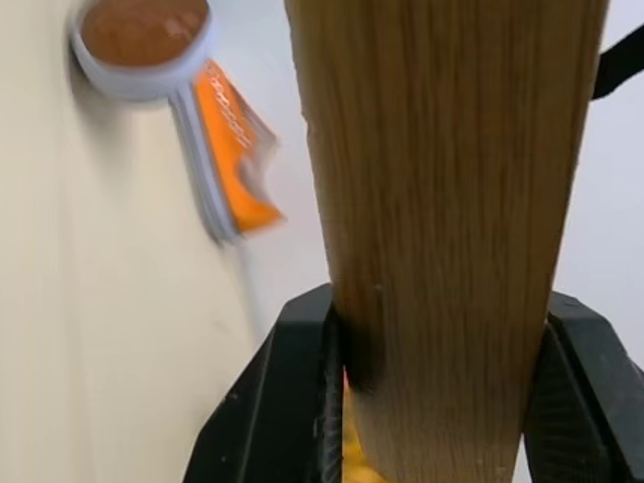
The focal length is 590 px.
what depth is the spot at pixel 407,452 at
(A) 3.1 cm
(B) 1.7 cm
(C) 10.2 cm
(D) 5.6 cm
C
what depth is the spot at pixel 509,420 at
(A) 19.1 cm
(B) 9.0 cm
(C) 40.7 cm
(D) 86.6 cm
B
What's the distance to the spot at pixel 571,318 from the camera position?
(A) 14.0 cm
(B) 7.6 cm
B
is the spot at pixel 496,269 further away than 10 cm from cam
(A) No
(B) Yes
A
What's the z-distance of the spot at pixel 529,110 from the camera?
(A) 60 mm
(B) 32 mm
A
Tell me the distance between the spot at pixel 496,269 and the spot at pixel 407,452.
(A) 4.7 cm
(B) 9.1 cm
A
